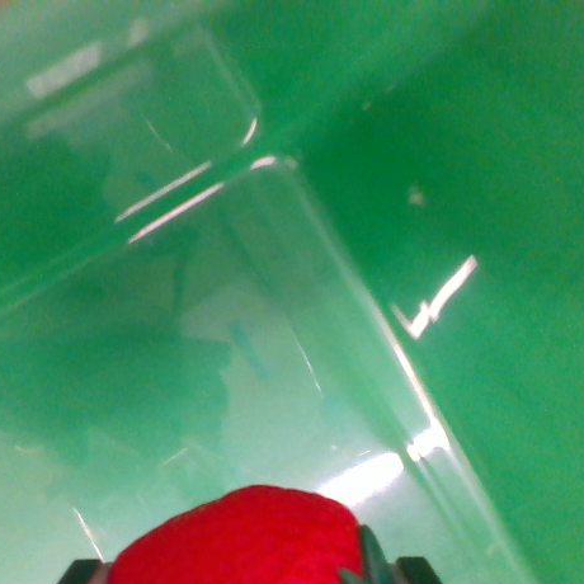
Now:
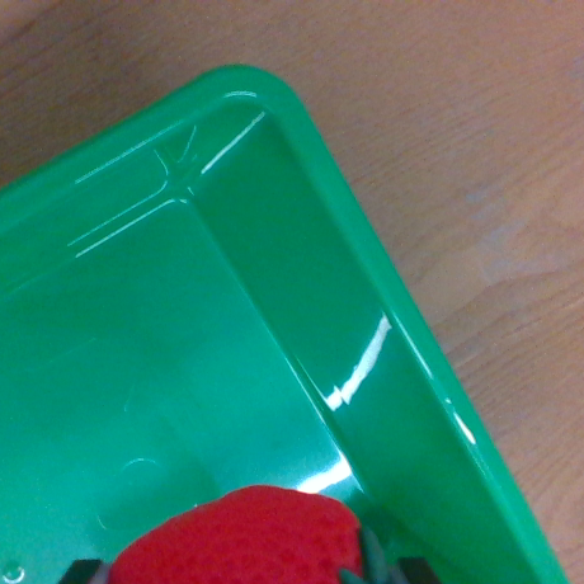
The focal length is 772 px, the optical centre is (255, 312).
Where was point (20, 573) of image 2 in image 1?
out of view
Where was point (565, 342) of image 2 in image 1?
out of view
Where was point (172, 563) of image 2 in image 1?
moved
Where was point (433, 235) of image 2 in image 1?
out of view
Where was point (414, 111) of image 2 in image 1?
out of view
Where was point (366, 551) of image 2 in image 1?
on the gripper
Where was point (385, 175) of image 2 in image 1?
out of view
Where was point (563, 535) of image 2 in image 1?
out of view
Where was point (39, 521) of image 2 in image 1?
out of view
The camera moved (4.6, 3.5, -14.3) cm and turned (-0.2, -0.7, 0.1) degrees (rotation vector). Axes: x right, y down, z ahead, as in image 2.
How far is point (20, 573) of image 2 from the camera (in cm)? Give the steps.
Match in image 1: out of view, so can't triangulate
Depth by eye ≈ 26.6 cm
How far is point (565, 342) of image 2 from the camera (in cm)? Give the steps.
Match in image 1: out of view, so can't triangulate
Depth by eye ≈ 31.4 cm
